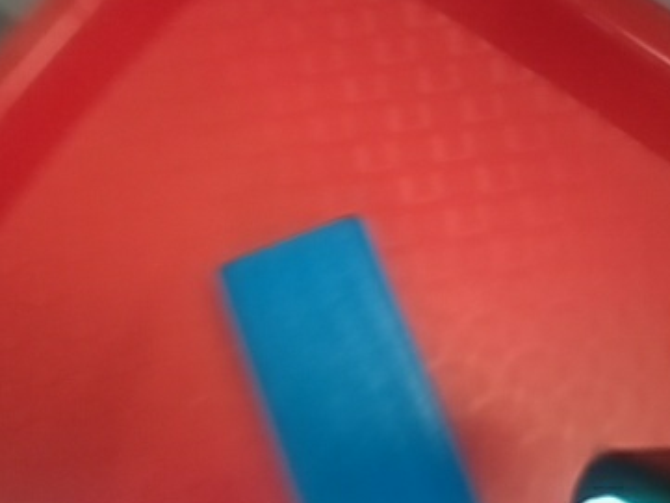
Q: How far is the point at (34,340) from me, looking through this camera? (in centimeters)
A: Roughly 11.8 centimeters.
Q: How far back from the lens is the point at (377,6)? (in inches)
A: I'd say 5.2 inches.
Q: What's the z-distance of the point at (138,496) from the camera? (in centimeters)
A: Looks like 11.2 centimeters.
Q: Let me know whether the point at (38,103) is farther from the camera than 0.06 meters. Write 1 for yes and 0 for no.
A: 1
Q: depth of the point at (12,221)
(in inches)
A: Roughly 4.8 inches from the viewpoint.
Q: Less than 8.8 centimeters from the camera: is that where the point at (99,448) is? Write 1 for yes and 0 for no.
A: 0
